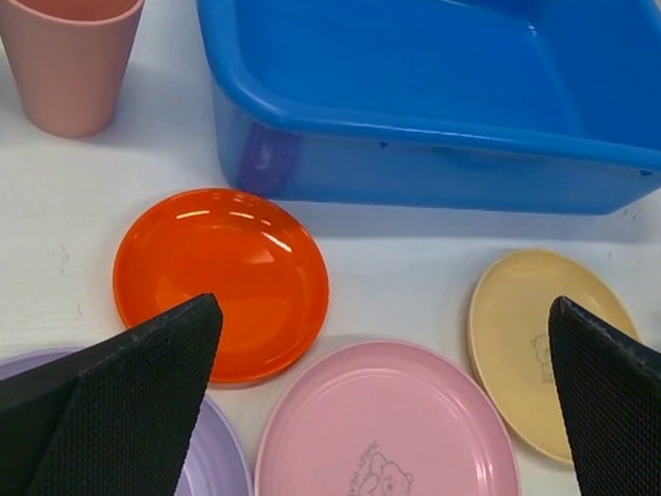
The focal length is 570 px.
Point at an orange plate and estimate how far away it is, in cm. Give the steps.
Pixel: (227, 243)
Opposite edges: (136, 222), (313, 339)
Size in pixels = √((313 − 136)² + (339 − 222)²) = 212 px
Real size ≈ 14.9 cm
Depth = focal length × real size / size in pixels = 570 × 14.9 / 212 = 40.1 cm
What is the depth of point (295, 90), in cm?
53.3
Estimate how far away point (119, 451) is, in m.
0.10
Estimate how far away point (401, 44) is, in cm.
64.0
